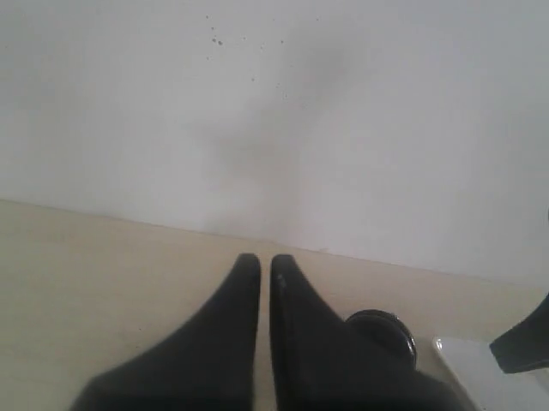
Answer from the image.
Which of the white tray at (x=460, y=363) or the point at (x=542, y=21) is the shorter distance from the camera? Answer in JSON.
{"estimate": "white tray at (x=460, y=363)"}
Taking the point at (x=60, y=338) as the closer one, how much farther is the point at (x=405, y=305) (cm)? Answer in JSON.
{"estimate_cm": 27.2}
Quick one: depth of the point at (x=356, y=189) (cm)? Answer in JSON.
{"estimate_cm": 78.3}
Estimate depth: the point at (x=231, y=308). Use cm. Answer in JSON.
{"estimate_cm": 9.0}
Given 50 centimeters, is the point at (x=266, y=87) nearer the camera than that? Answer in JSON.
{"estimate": false}
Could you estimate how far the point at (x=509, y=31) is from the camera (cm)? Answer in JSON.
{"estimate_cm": 70.0}
